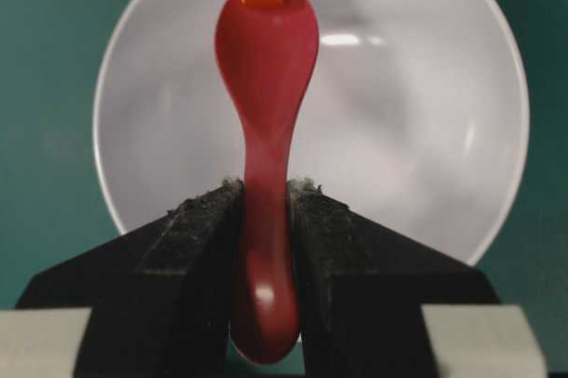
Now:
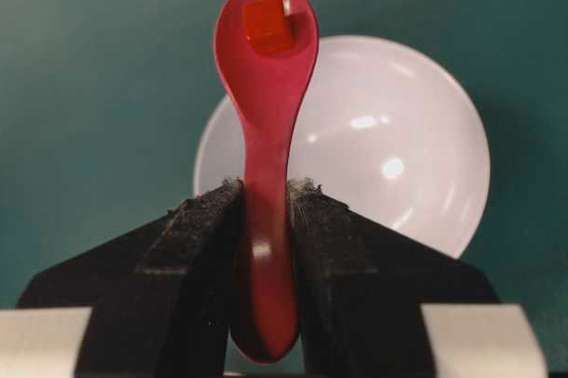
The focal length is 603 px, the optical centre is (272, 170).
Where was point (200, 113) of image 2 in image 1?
[104, 0]
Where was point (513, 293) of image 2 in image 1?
[528, 252]
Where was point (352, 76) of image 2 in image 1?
out of view
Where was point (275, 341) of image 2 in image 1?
moved
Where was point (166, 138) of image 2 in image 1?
[61, 38]
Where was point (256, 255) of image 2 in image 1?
moved
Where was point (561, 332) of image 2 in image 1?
out of view
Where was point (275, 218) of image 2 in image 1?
moved
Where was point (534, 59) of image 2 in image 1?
out of view
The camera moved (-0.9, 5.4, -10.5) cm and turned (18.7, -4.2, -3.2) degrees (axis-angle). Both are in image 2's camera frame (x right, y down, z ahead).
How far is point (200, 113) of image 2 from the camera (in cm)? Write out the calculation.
Same point in image 1: (104, 0)
Lens distortion: small
Corrected for the turn = (104, 0) rotated by (-18.7, 4.2, 3.2) degrees = (160, 195)
Disparity in y = 195 − 113 = 82 px
Pixels from centre = 195 − 170 = 25 px
Depth = (focal length × move down − pixels from centre × move ahead) / disparity = (603 × 5.4 − 25 × (-10.5)) / 82 = (3256.2 − (-262.5)) / 82 = 3518.7 / 82 = 42.9 cm
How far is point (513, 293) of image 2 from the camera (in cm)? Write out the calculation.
Same point in image 1: (528, 252)
Lens distortion: small
Corrected for the turn = (528, 252) rotated by (-18.7, 4.2, 3.2) degrees = (603, 496)
Disparity in y = 496 − 293 = 203 px
Pixels from centre = 496 − 170 = 326 px
Depth = (focal length × move down − pixels from centre × move ahead) / disparity = (603 × 5.4 − 326 × (-10.5)) / 203 = (3256.2 − (-3423)) / 203 = 6679.2 / 203 = 32.9 cm
